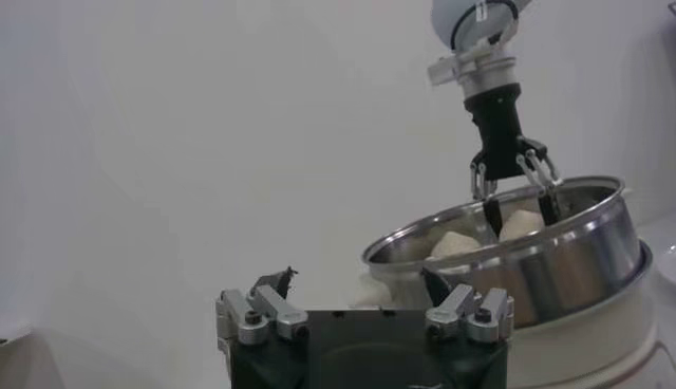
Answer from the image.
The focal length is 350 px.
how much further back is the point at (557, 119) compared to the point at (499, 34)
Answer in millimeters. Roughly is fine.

About 422 millimeters further away.

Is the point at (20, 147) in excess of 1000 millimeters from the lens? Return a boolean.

False

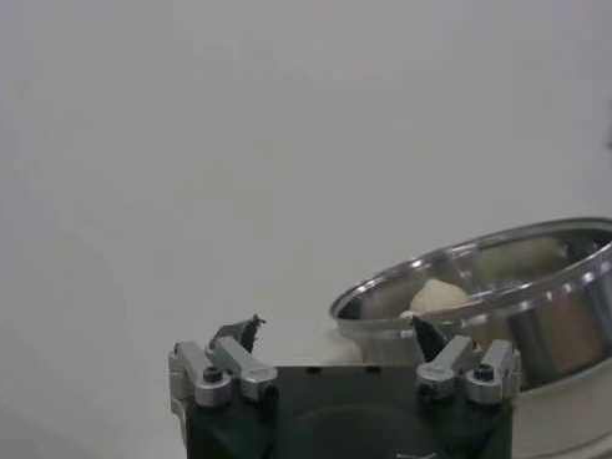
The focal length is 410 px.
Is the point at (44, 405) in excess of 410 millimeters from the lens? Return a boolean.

True

